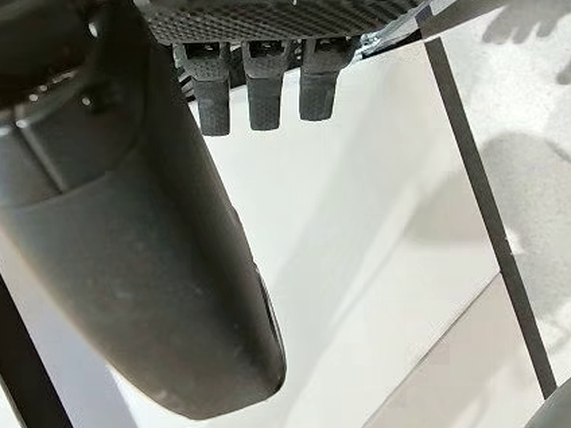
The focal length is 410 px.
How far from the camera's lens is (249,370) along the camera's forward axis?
7.9 cm

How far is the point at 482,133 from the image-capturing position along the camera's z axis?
786mm

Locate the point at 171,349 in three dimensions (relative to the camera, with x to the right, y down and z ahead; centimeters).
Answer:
(-2.0, 2.4, 7.0)

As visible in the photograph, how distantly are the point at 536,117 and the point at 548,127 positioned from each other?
0.077ft

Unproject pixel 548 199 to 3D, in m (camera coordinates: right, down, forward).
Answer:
(0.447, -0.025, 0.761)

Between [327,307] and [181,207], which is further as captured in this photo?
[327,307]

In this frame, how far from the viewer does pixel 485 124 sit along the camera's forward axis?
0.777 meters

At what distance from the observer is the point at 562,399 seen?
0.309 meters

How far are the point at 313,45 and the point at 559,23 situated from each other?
27.80 inches

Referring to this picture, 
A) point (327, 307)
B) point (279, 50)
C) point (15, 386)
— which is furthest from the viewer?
point (327, 307)

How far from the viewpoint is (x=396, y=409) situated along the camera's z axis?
57.3cm

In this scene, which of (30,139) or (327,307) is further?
(327,307)

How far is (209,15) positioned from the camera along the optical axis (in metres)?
0.081

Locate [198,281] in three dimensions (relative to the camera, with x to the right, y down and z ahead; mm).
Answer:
(-14, 11, 65)

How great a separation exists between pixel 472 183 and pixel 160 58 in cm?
86.2

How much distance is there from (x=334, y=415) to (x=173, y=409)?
47.0cm

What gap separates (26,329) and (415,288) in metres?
0.534

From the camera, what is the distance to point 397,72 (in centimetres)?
74.7

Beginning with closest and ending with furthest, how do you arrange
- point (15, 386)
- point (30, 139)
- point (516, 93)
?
point (30, 139), point (15, 386), point (516, 93)

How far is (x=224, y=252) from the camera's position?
2.69 inches

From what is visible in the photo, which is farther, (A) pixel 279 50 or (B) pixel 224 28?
(A) pixel 279 50

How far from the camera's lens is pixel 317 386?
1.609 ft

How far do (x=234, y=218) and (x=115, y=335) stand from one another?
0.095ft
